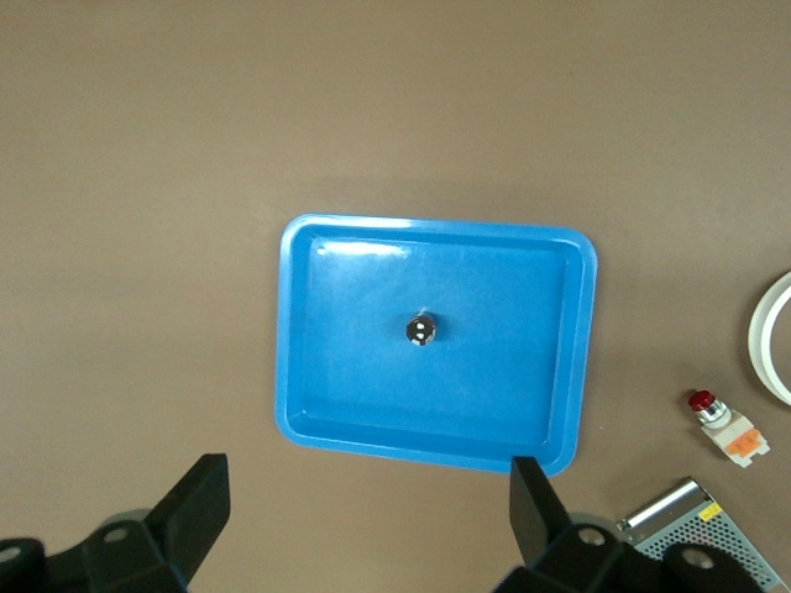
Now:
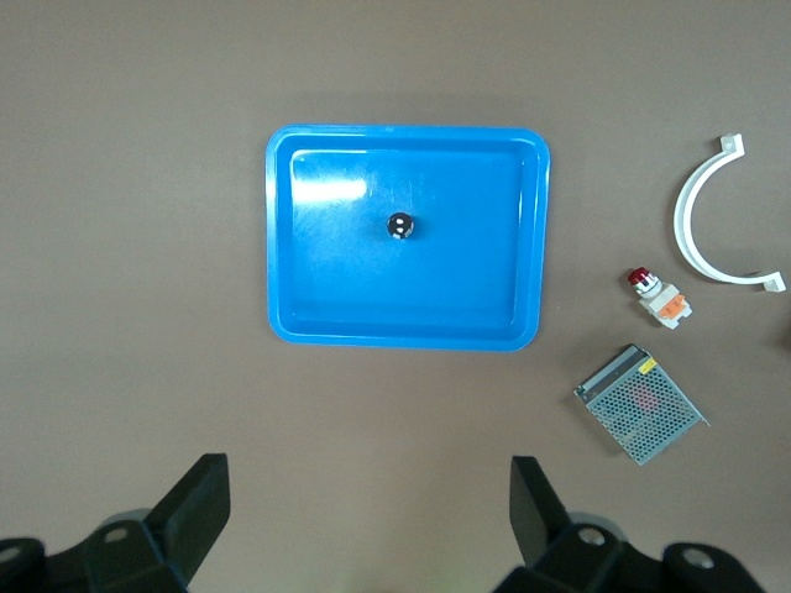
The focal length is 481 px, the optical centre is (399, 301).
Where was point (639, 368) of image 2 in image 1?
[699, 513]
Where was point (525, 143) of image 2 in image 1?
[569, 245]
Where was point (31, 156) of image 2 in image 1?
[55, 232]
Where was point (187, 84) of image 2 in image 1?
[207, 165]
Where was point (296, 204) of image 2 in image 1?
[311, 295]
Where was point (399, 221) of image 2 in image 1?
[420, 326]
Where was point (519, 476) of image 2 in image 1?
on the gripper
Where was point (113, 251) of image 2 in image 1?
[125, 330]
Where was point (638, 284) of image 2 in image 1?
[701, 412]
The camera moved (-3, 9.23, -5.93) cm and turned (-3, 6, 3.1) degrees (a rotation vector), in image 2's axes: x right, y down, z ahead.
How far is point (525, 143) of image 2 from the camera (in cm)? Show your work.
In image 1: (569, 245)
Lens distortion: small
With the camera's turn undone = (569, 245) rotated by (3, -6, -3.1) degrees = (511, 214)
Disparity in y = 214 - 143 = 71 px
Pixels from centre = 214 - 301 = -87 px
Depth = (focal length * move down - pixels from centre * move ahead) / disparity = (481 * 9.23 - (-87) * (-5.93)) / 71 = (4439.63 - 515.91) / 71 = 3923.72 / 71 = 55.3 cm
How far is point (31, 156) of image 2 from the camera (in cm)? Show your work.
In image 1: (55, 232)
Lens distortion: small
With the camera's turn undone = (55, 232) rotated by (3, -6, -3.1) degrees = (-35, 221)
Disparity in x = -35 - 31 = -66 px
Pixels from centre = -35 - 399 = -434 px
Depth = (focal length * move right - pixels from centre * move ahead) / disparity = (481 * (-3) - (-434) * (-5.93)) / (-66) = (-1443 - 2573.62) / (-66) = -4016.62 / (-66) = 60.9 cm
